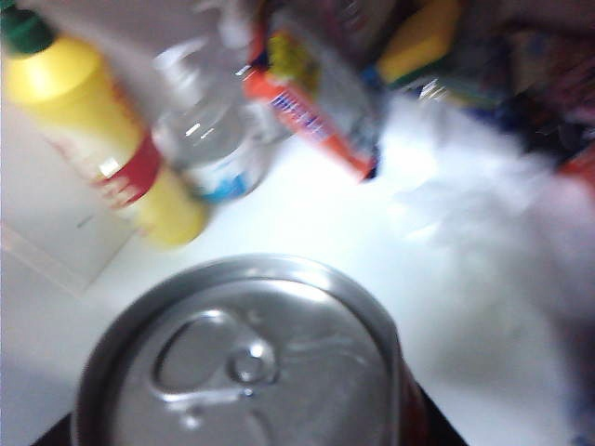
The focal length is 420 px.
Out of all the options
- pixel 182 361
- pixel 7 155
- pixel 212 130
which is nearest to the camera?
pixel 182 361

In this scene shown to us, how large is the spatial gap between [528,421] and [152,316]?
0.260m

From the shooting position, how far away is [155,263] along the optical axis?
15.31 inches

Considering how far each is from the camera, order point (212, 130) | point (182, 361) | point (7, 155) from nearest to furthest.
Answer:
point (182, 361) → point (7, 155) → point (212, 130)

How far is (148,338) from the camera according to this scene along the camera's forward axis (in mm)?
95

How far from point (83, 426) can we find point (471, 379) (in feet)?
0.886

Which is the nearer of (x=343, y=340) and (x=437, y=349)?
(x=343, y=340)

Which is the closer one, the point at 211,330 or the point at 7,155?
the point at 211,330

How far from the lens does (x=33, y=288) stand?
1.180 feet

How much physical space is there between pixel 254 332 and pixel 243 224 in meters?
0.307

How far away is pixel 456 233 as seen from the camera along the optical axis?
0.352 metres

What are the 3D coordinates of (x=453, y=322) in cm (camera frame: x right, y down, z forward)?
(11.1, 7.5, 31.2)

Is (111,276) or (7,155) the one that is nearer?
(7,155)

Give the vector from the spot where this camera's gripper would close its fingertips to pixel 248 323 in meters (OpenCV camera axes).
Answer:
(-0.004, -0.014, 0.002)

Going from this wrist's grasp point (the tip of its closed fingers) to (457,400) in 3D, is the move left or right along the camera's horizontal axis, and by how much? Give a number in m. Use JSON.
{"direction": "right", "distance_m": 0.112}

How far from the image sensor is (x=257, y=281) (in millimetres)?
106

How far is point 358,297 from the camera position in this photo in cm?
10.4

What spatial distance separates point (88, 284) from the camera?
0.386m

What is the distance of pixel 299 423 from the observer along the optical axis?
0.276 feet

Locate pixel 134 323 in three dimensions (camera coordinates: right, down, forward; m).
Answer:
(-0.038, 0.023, 0.095)

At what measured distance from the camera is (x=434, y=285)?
1.086 ft

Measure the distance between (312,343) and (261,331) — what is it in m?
0.012

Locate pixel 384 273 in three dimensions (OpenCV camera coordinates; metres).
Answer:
(0.067, 0.042, 0.345)

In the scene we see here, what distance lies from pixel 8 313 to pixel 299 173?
27.9cm

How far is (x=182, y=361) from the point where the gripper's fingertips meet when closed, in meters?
0.019

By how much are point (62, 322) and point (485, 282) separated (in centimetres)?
35.5

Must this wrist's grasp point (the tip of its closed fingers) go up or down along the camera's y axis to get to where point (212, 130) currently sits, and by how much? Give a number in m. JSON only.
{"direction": "up", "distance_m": 0.114}
